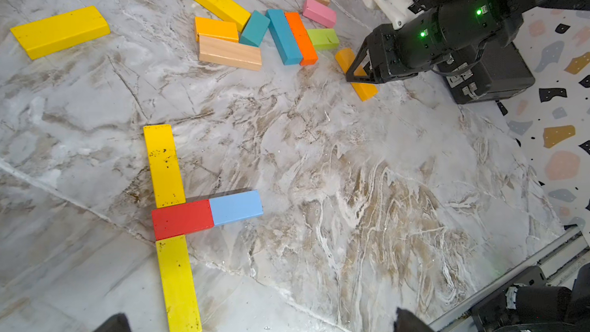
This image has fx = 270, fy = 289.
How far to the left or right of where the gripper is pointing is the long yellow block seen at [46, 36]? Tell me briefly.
Looks like 23.3 centimeters to the left.

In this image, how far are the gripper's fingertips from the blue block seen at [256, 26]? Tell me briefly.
roughly 40.1 centimeters

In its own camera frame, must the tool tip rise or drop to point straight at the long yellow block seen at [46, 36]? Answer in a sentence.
The answer is up.

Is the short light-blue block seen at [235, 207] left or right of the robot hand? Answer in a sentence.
For the short light-blue block seen at [235, 207], it's left.

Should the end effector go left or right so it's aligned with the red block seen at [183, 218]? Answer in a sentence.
That's left.

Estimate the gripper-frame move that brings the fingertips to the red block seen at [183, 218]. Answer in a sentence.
The hand-frame displacement from the fingertips to the red block seen at [183, 218] is 8.1 centimeters to the left, 7.5 centimeters down and 16.6 centimeters forward.

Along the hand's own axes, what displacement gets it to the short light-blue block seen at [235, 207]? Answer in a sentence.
In the gripper's own frame, the offset from the fingertips to the short light-blue block seen at [235, 207] is 2.9 centimeters to the left, 7.8 centimeters down and 19.1 centimeters forward.

